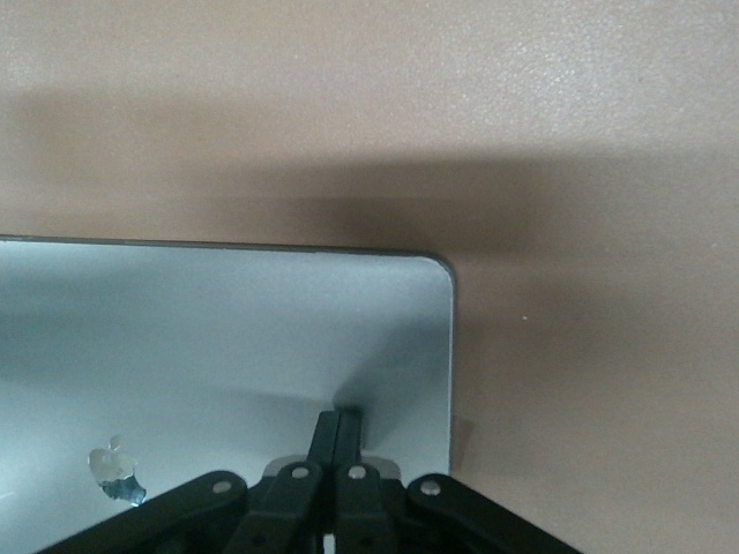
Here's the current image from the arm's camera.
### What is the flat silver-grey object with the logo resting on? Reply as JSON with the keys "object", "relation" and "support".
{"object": "flat silver-grey device with an Apple logo", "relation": "on", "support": "plain beige-brown surface"}

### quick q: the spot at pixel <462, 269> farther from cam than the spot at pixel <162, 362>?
no

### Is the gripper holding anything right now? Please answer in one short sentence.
The gripper does not appear to be holding anything.

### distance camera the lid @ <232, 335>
17 cm

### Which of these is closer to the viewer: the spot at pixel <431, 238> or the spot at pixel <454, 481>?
the spot at pixel <454, 481>

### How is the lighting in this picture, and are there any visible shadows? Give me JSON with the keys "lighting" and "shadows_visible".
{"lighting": "uneven and fairly dim, brighter toward the top", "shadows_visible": true}

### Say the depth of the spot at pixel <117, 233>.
18 cm

